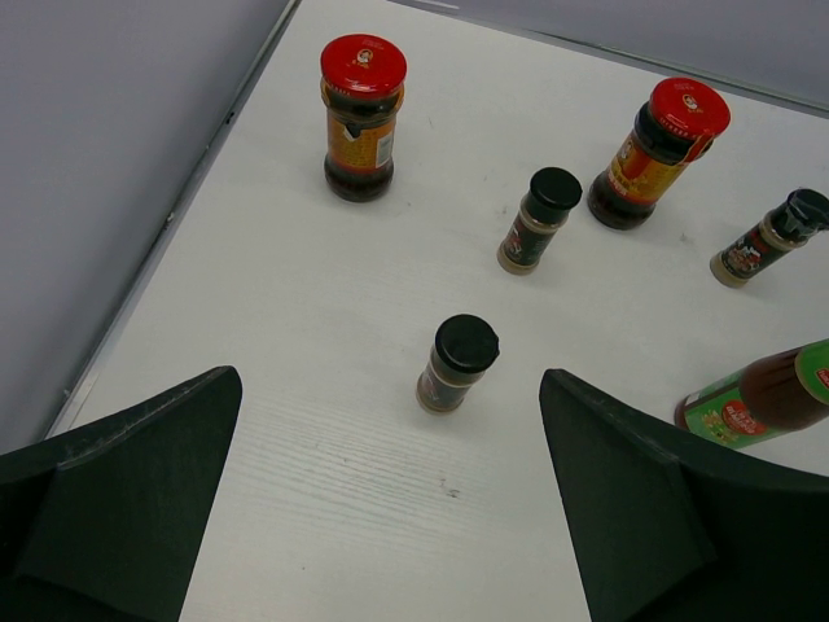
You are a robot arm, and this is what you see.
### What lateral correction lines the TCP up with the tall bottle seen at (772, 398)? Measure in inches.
9.7 in right, more or less.

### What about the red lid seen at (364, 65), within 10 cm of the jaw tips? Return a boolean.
false

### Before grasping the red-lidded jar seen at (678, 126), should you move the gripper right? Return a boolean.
true

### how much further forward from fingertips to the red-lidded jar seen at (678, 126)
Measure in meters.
About 0.287 m, forward only.

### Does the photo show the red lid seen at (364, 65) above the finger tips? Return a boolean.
True.

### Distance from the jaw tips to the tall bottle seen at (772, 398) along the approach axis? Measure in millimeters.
90 mm.

